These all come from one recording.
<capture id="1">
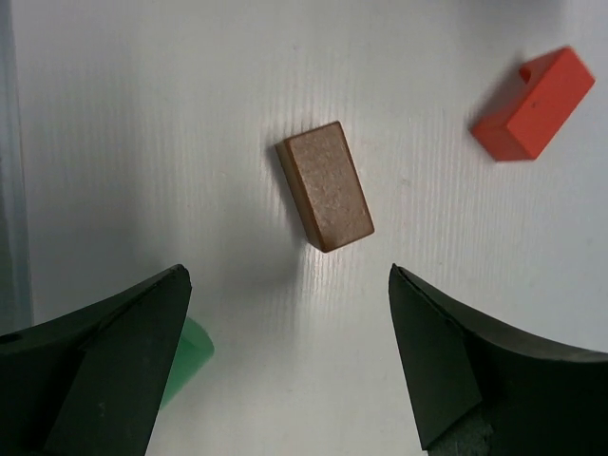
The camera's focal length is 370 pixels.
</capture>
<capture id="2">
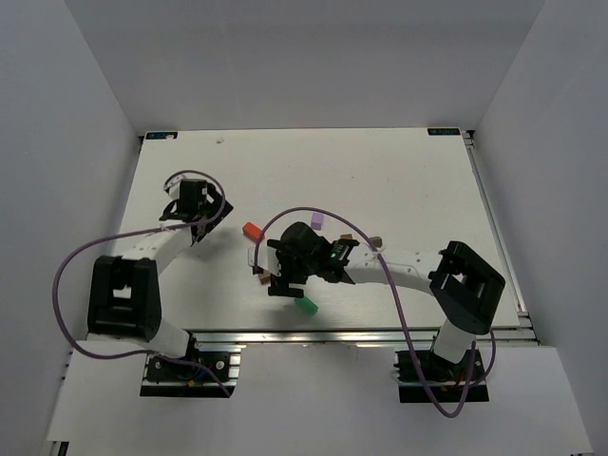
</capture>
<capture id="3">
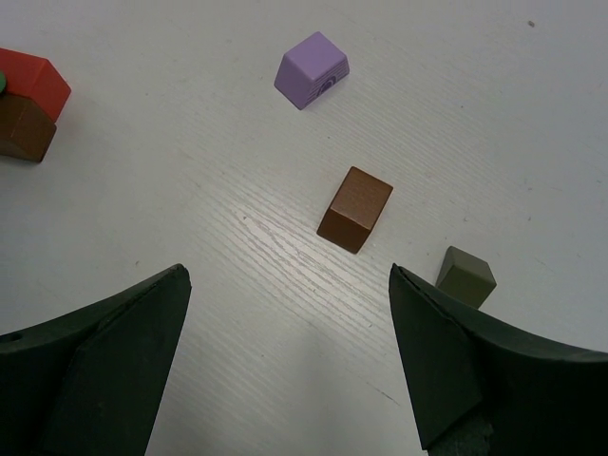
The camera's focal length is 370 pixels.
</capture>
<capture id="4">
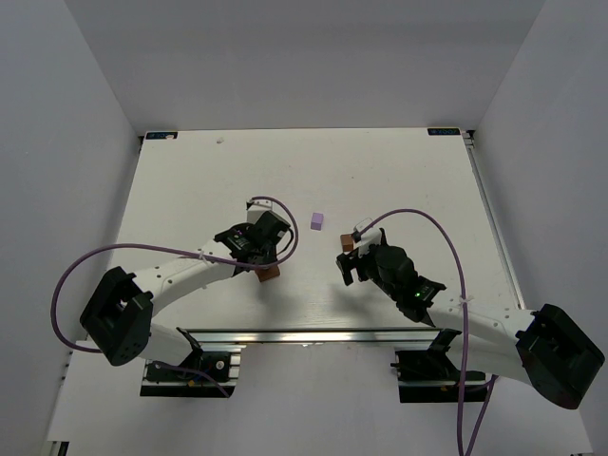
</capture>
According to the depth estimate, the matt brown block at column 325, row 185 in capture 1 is 18 cm from the camera.
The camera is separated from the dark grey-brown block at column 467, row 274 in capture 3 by 22 cm.
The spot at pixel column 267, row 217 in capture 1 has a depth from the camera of 21 cm.
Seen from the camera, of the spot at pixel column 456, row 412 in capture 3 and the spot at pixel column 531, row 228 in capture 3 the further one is the spot at pixel column 531, row 228 in capture 3.
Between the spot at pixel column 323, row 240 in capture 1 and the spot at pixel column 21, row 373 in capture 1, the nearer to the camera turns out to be the spot at pixel column 21, row 373 in capture 1.
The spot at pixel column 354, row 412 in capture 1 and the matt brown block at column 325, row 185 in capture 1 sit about 15 cm from each other.
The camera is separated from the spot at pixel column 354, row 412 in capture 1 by 24 cm.
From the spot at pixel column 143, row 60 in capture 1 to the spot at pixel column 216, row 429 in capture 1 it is 21 cm.
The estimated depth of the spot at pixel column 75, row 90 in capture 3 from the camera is 26 cm.
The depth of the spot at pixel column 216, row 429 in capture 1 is 22 cm.
